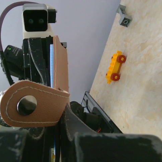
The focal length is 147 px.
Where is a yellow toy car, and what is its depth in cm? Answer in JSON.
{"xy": [115, 66], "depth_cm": 50.1}
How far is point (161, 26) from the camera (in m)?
0.360
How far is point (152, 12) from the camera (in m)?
0.412
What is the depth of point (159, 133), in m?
0.281
